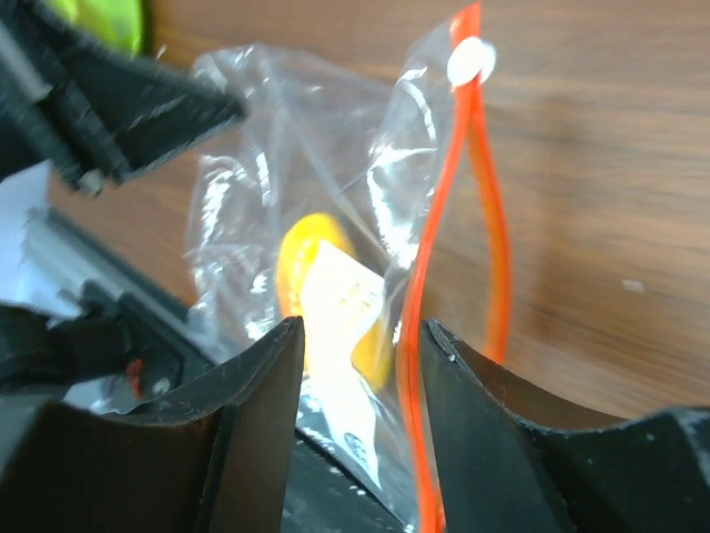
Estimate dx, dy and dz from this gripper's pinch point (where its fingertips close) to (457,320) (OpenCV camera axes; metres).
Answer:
(0.057, 0.010, 0.108)

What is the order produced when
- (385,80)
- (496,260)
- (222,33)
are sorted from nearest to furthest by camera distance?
(496,260) < (385,80) < (222,33)

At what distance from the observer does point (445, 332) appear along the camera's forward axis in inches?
4.95

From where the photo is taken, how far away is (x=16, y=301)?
0.635 meters

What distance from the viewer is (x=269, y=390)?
0.315 feet

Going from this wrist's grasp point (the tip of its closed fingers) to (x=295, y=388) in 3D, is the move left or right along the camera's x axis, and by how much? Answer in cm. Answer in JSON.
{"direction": "left", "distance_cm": 1.9}

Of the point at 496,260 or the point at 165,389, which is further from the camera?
the point at 165,389

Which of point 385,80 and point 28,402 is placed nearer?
point 28,402

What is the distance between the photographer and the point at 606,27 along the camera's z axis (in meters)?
0.205

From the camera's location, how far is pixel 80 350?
1.326 feet

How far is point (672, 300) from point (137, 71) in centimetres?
28.0

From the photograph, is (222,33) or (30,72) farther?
(222,33)

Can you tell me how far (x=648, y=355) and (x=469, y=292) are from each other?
9.2 cm

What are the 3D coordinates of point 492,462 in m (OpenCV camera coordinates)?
(0.019, 0.029, 0.066)

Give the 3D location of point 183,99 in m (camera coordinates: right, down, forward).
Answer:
(-0.098, -0.094, 0.234)

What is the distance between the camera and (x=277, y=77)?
0.327m

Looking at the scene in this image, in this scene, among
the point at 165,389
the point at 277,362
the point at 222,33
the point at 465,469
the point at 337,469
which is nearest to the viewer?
the point at 465,469

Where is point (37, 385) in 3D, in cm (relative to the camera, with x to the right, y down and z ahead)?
(-27.8, 9.6, 36.7)

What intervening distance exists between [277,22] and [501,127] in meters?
0.197

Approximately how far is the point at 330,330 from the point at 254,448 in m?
0.170

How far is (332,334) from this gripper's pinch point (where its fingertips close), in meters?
0.108

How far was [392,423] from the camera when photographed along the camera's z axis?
267 mm

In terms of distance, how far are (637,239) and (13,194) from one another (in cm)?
70.9

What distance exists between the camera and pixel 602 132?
0.209 metres

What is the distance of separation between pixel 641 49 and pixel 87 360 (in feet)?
1.575

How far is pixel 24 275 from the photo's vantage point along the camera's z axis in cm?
63.0

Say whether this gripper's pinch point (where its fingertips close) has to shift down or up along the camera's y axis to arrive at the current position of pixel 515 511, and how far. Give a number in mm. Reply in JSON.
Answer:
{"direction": "down", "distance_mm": 17}
